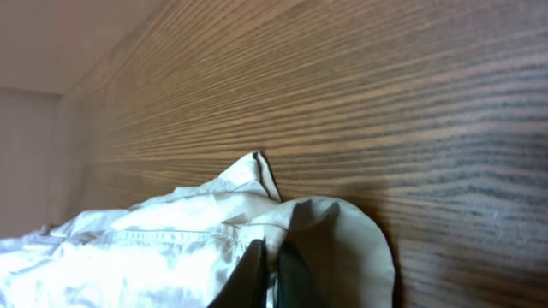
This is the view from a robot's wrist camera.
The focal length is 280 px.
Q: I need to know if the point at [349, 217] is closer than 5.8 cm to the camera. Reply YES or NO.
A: NO.
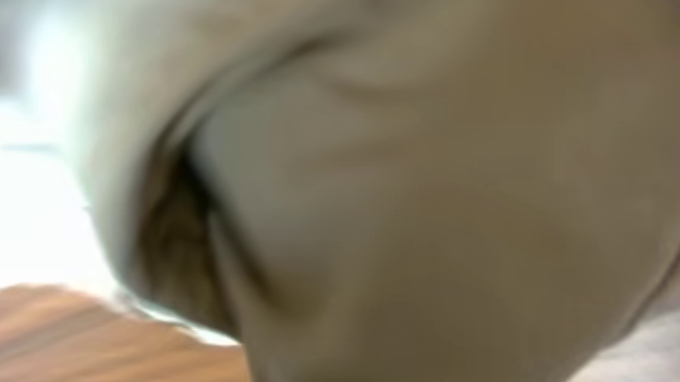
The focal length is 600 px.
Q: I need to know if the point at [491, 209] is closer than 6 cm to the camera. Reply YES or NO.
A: NO.
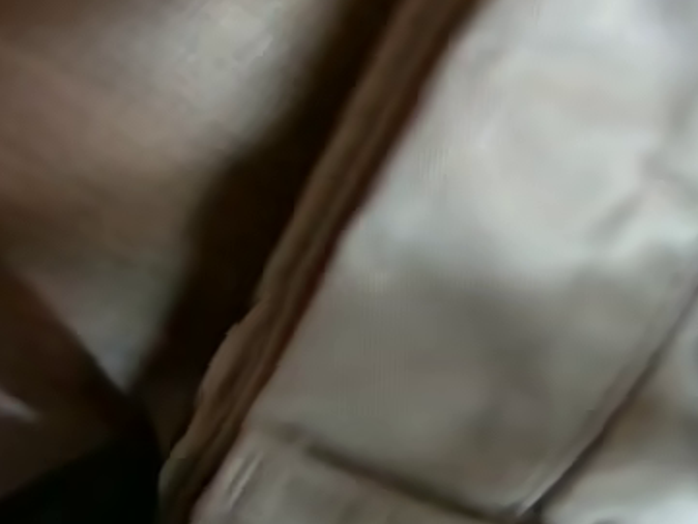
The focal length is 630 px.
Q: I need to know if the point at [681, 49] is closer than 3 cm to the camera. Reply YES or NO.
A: NO.
